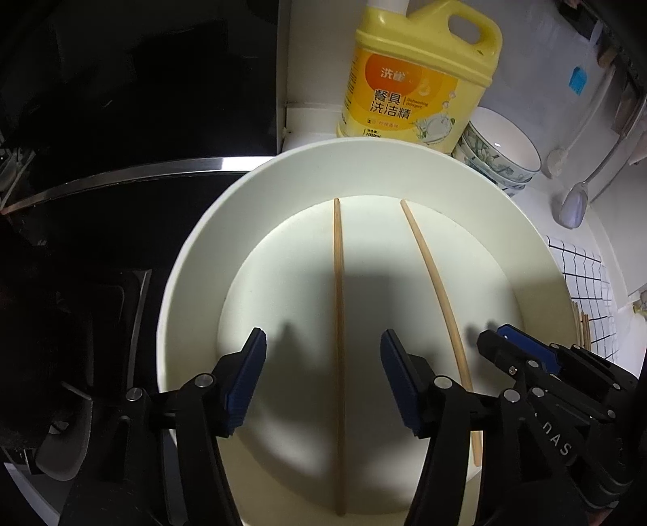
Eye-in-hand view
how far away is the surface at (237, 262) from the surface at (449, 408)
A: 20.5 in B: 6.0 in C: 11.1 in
B: 6.0 in

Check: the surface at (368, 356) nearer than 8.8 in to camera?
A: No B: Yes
B: Yes

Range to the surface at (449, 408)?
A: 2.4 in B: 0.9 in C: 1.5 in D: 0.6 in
A: 2.4 in

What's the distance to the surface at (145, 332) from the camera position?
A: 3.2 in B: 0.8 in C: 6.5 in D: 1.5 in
C: 6.5 in

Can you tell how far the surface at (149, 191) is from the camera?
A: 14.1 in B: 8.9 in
B: 8.9 in

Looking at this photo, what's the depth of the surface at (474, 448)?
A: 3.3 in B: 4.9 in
B: 4.9 in

